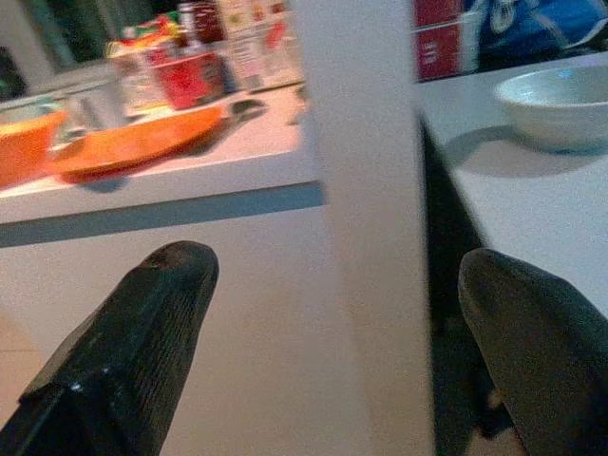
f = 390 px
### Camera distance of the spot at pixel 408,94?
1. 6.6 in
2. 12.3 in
2

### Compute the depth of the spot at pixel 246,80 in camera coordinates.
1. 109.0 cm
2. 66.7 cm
2

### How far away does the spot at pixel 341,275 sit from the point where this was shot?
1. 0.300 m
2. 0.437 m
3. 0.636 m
2

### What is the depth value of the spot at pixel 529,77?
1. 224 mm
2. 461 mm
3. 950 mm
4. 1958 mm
2

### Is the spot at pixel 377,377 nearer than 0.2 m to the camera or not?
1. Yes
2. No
2

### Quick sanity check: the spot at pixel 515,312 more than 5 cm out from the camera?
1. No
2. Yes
2

